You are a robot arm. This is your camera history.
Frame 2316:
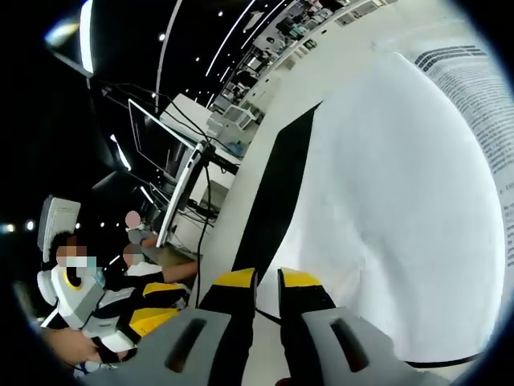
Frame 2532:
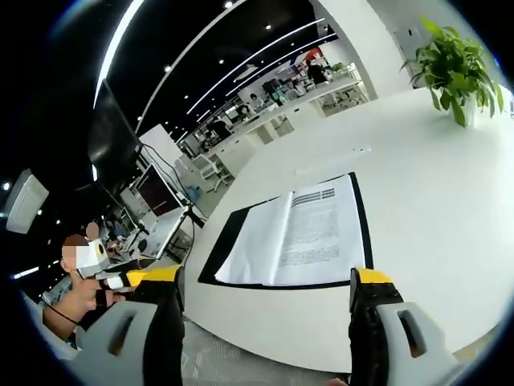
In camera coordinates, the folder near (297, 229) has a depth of 39.2cm.
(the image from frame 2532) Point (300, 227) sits 39.3cm from the camera.
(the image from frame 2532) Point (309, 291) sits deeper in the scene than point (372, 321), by 20.0cm.
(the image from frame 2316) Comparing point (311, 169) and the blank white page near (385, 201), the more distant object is point (311, 169).
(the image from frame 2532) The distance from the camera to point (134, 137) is 40.1cm.
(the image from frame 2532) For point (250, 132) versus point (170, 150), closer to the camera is point (250, 132).
